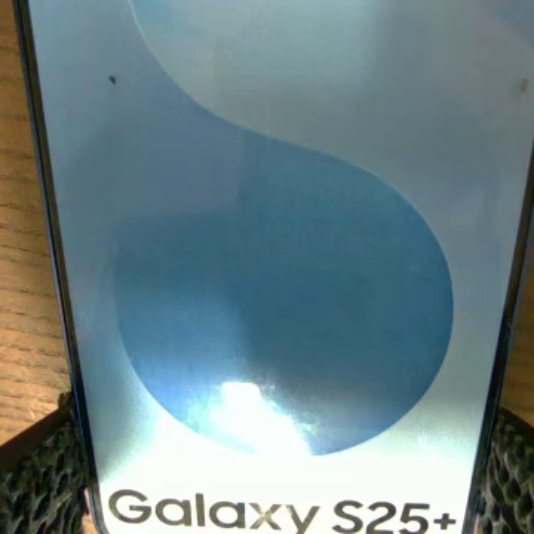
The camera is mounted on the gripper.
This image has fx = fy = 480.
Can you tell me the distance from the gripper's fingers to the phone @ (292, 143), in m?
0.058

